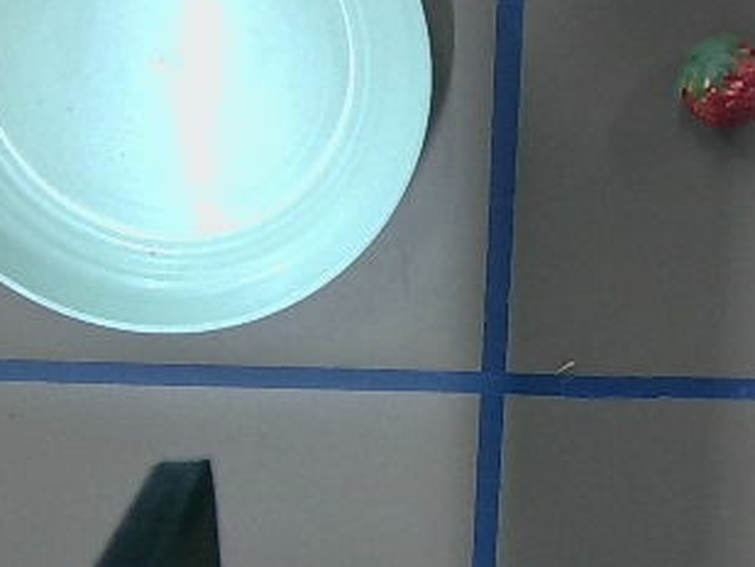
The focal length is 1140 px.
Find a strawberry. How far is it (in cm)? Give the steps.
Location: (726, 76)
Opposite edges: (725, 35), (725, 125)
Apparent size = 125 − 35 = 90 px
True size ≈ 3.3 cm
Distance = focal length × true size ÷ apparent size = 1140 × 3.3 ÷ 90 = 41.8 cm
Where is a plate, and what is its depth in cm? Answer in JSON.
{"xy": [145, 40], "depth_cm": 41.6}
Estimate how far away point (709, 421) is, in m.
0.473
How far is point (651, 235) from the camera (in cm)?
44.6
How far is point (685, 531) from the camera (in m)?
0.490
